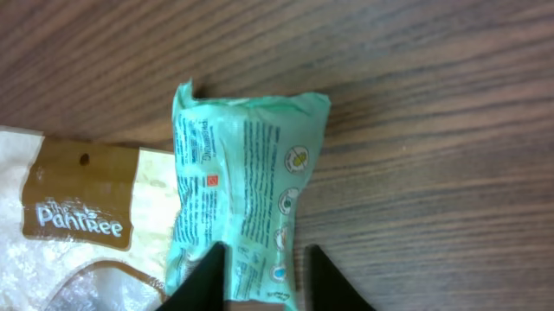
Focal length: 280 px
- the packet located at (89,197) lateral offset from the jaws: 4.3 in to the left
- sensor-to-packet located at (89,197) distance: 6.5 in
